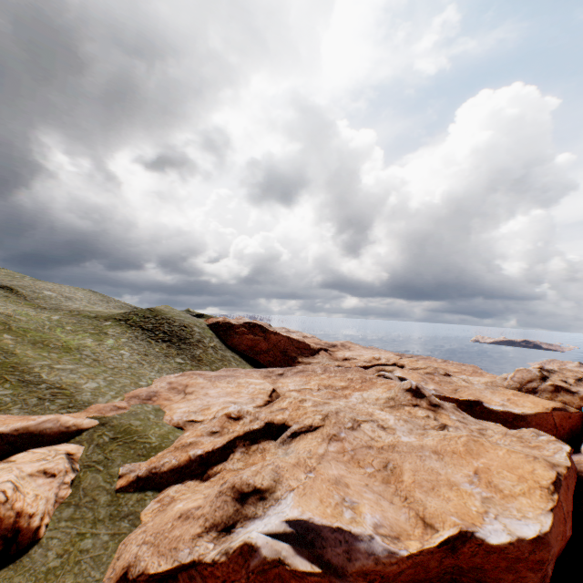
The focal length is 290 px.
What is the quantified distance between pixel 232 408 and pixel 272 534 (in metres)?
14.9

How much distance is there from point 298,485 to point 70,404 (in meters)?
21.9

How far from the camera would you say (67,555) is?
15.2 metres

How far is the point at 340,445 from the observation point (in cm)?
2300

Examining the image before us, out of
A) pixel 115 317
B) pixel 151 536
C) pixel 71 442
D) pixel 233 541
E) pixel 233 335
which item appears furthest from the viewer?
pixel 233 335

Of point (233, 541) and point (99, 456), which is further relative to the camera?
point (99, 456)

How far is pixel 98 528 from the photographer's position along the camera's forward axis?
16.9m

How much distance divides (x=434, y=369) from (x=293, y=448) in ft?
146

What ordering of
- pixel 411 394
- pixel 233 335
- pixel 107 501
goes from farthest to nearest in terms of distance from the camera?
pixel 233 335 > pixel 411 394 > pixel 107 501

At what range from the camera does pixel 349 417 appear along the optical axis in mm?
27062

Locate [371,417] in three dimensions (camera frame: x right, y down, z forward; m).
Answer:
(8.19, 12.96, 29.95)

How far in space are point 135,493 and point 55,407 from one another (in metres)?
11.6

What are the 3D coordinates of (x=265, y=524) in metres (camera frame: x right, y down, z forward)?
(-1.23, 11.06, 13.85)

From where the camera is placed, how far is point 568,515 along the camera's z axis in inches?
747

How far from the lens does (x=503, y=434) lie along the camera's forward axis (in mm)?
30734

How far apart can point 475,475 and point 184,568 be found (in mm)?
18763

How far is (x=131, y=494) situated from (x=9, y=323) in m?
32.6

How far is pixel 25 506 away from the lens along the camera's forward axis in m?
15.7

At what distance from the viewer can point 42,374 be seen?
28.8m

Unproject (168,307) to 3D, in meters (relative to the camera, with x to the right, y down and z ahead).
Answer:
(-25.98, 3.38, 61.81)

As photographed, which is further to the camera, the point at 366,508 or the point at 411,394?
the point at 411,394

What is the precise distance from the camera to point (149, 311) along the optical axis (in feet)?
178

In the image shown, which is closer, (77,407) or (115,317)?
(77,407)
